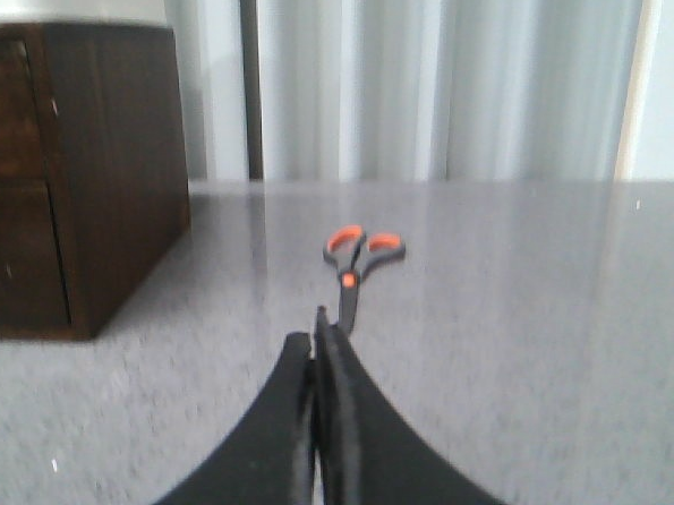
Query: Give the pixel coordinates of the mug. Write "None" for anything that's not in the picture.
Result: None
